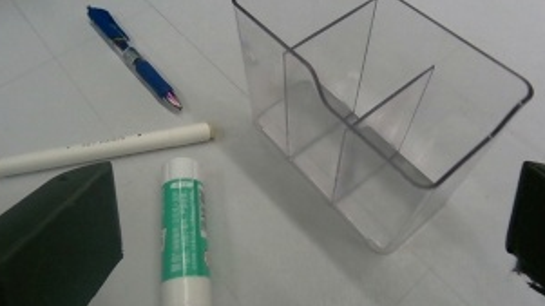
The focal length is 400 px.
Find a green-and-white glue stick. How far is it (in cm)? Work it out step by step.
Pixel: (185, 241)
Opposite edges: (163, 247), (207, 247)
Size in pixels = 207 - 163 = 44 px
Physical size ≈ 2.3 cm
Depth = focal length * physical size / size in pixels = 400 * 2.3 / 44 = 20.9 cm
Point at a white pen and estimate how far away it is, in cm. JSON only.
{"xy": [104, 149], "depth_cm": 25.8}
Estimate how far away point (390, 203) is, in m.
0.18
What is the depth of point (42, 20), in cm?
34.2
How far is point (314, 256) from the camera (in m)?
0.23
